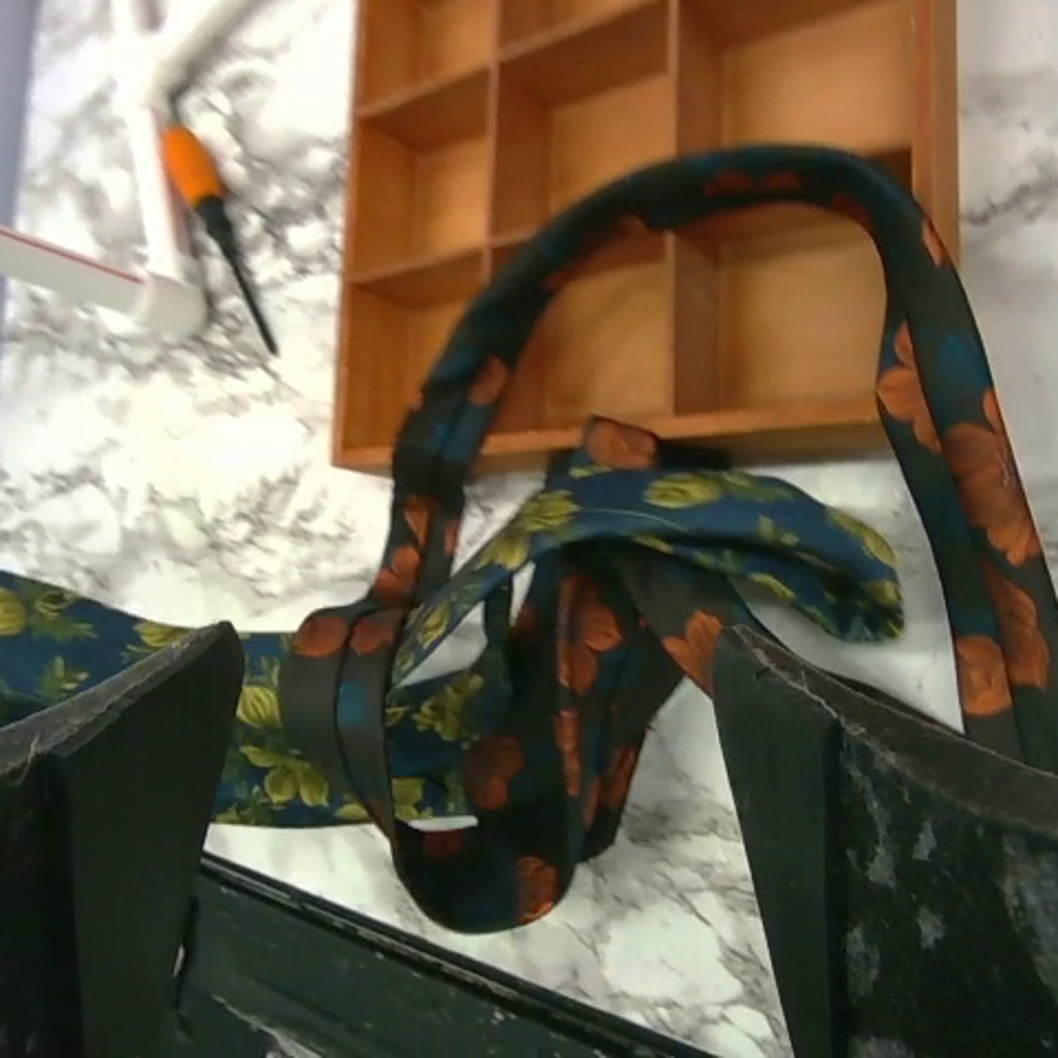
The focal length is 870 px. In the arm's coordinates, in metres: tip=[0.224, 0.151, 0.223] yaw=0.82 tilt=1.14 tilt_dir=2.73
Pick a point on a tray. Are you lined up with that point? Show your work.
Tray: pixel (494, 109)
Going straight down, the gripper lands at: (827, 660)
Gap right in the image ≈ -0.106 m
Gap up in the image ≈ 0.236 m
Image right, in the arm's axes = (cos(yaw), sin(yaw)) = (cos(0.82), sin(0.82)) = (0.682, 0.731)
Image up, in the arm's axes = (-sin(yaw), cos(yaw)) = (-0.731, 0.682)
Move = gap right × image right + gap up × image up = -0.106 × (0.682, 0.731) + 0.236 × (-0.731, 0.682) = (-0.245, 0.083) m
New position = tip + move = (0.224, 0.151) + (-0.245, 0.083) = (-0.021, 0.234) m
Length of the move = √((-0.245)² + 0.083²) = 0.259 m
Lined up (within 0.02 m)? 0.259 ≥ 0.02, so no
